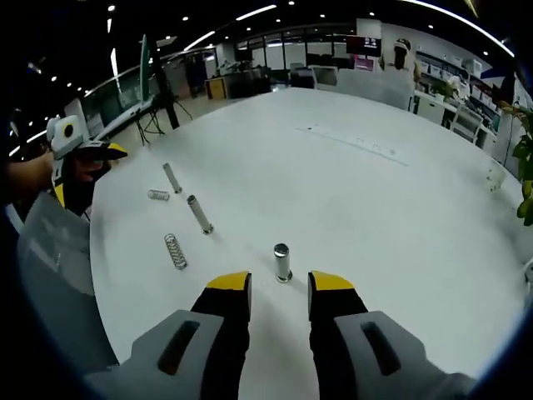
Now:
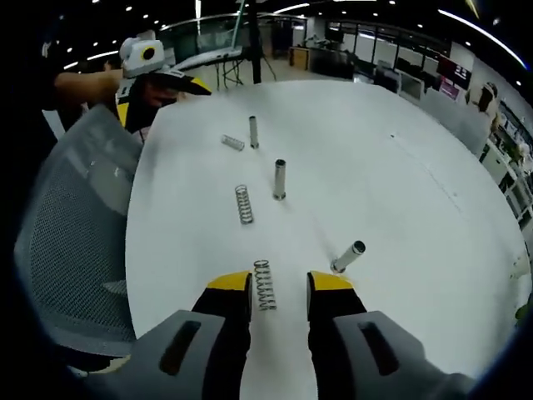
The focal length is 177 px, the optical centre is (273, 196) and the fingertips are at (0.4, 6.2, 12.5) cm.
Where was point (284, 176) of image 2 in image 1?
[200, 209]
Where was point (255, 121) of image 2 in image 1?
[169, 167]
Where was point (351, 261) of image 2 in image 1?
[287, 265]
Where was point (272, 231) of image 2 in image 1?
[208, 266]
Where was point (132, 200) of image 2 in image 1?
[93, 277]
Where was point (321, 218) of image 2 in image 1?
[251, 237]
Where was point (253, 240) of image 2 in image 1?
[192, 281]
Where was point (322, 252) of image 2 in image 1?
[263, 268]
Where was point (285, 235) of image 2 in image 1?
[221, 265]
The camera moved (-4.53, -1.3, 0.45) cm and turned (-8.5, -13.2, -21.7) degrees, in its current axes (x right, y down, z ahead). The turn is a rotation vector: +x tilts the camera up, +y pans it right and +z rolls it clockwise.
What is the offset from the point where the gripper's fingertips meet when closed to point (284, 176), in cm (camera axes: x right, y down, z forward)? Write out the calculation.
Match in image 1: (200, 209)
Lens distortion: too large to triangulate
Depth by eye ≈ 19.8 cm
Right of the camera = (x - centre x) × depth / focal length = (284 - 273) × 19.8 / 177 = 1.2 cm
Down from the camera = (y - centre y) × depth / focal length = (176 - 196) × 19.8 / 177 = -2.2 cm
Offset = (right, down, depth) - fingertips = (1.2, -2.2, 19.8) - (0.4, 6.2, 12.5) = (0.8, -8.4, 7.3) cm
Is that point where the fingertips would close? no
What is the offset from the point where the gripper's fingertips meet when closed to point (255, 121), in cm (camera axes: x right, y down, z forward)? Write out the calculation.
Match in image 1: (169, 167)
Lens distortion: too large to triangulate
Depth by eye ≈ 26.2 cm
Right of the camera ≈ -2.9 cm
Down from the camera ≈ -12.0 cm
Offset = (right, down, depth) - fingertips = (-2.9, -12.0, 26.2) - (0.4, 6.2, 12.5) = (-3.3, -18.2, 13.7) cm
Is that point where the fingertips would close? no
